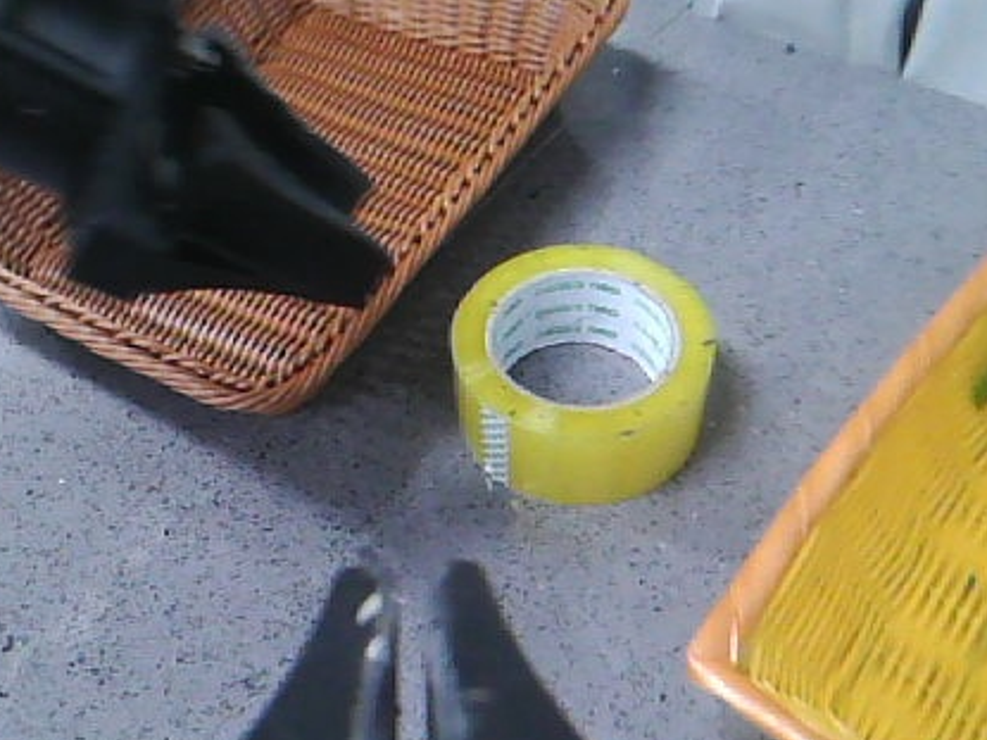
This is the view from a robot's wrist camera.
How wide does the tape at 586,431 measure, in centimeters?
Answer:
10.7 centimeters
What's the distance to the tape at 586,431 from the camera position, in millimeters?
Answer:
466 millimeters
